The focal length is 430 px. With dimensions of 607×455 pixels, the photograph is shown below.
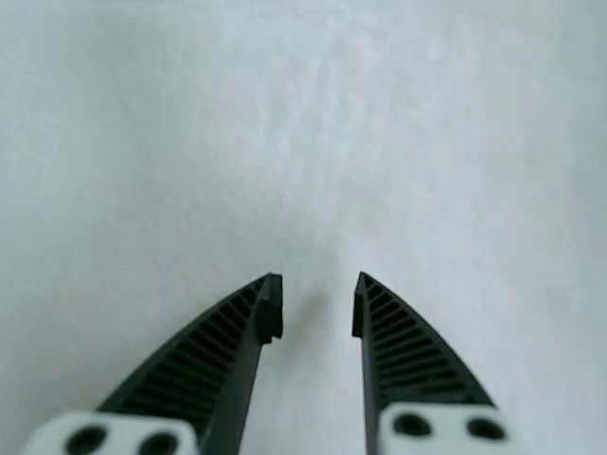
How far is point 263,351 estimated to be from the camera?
5.76 inches

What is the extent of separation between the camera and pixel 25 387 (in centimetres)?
16.2

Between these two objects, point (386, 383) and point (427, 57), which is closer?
point (386, 383)

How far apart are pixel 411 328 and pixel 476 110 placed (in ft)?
0.261

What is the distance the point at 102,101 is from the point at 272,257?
0.297 ft

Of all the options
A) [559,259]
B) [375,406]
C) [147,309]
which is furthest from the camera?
[147,309]

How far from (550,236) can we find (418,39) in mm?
77

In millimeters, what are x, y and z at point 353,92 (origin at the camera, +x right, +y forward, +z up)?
(17, 148, 47)

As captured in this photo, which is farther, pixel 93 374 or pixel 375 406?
pixel 93 374

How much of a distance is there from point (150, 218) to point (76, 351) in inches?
2.23

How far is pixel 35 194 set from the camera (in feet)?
0.549

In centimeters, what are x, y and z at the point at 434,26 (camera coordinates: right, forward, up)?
(4.4, 14.5, 6.8)

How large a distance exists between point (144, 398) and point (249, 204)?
81 millimetres

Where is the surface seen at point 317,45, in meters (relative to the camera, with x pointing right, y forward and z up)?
(0.005, 0.152, 0.064)

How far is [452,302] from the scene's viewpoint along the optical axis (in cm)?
13.7

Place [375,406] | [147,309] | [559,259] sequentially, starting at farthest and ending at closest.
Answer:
[147,309], [559,259], [375,406]

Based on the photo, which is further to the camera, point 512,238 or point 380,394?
point 512,238

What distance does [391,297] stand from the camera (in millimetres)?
115

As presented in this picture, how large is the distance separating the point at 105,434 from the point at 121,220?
10.3cm

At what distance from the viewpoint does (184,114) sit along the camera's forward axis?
15.9 centimetres

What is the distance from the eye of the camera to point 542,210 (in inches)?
5.30

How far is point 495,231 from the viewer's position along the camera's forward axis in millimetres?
137

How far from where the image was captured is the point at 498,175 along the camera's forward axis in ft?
0.452
